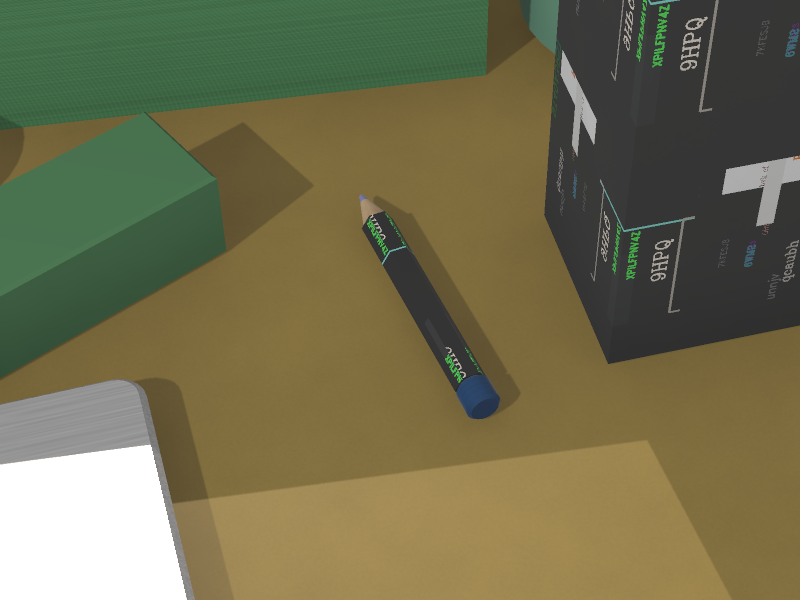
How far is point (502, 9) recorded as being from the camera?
1.982 ft

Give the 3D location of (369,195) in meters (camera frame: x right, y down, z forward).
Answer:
(-0.010, -0.033, 0.543)

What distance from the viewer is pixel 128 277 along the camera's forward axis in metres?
0.504

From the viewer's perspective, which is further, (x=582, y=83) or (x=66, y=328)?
(x=66, y=328)

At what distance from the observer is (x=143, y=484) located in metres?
0.455

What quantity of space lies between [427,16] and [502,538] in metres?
0.185

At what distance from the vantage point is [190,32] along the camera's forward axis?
0.548 m

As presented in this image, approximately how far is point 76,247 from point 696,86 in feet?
0.583

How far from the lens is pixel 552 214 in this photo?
52.5 cm

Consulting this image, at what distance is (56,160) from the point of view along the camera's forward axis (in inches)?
20.02

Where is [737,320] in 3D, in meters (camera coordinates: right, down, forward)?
(0.096, 0.006, 0.495)

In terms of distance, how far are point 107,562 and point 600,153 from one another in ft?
0.547

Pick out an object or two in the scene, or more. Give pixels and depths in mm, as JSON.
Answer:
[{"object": "pencil", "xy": [429, 313], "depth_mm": 497}]

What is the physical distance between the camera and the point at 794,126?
0.441 metres

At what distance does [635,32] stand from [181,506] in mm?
173

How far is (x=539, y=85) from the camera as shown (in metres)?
0.577

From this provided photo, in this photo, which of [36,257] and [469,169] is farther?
[469,169]
